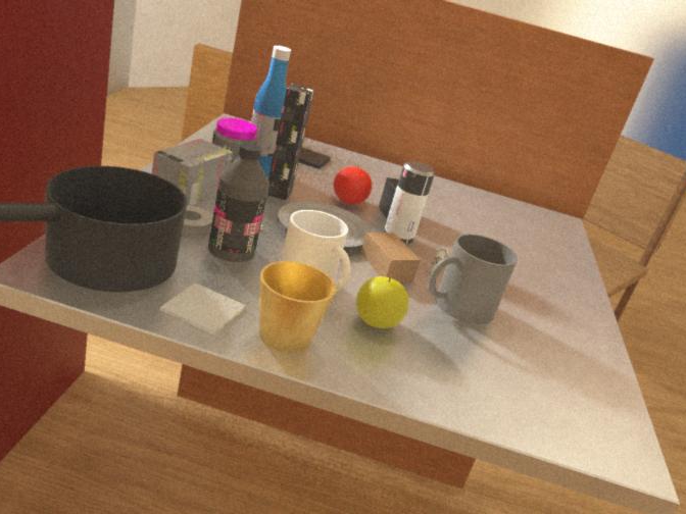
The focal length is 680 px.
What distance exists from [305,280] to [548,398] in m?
0.339

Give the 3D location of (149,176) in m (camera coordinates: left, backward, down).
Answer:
(0.265, -0.931, -0.110)

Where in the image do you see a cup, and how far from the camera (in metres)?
(289,315), 0.773 metres

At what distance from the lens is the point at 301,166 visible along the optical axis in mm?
1364

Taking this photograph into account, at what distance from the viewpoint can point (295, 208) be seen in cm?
114.9

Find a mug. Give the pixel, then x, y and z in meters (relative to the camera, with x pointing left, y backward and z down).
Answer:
(474,278), at (-0.182, -0.945, 0.030)

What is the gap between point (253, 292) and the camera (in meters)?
0.910

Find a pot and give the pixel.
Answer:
(85, 239)

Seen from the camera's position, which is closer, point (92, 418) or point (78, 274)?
point (78, 274)

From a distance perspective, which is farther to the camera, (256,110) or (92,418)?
(92,418)

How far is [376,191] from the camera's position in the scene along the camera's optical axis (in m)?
1.344

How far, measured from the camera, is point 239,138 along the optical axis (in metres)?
1.143

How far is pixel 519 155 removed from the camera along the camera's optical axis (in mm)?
1491

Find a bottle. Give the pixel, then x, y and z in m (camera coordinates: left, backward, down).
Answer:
(271, 106), at (0.128, -1.208, -0.267)

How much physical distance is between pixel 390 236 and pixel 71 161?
830mm

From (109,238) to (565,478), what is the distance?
23.03 inches

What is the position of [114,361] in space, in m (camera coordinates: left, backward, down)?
(0.679, -2.024, 0.311)

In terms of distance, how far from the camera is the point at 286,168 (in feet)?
3.846

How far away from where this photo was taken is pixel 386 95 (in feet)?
4.885

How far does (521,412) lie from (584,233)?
2.319 feet
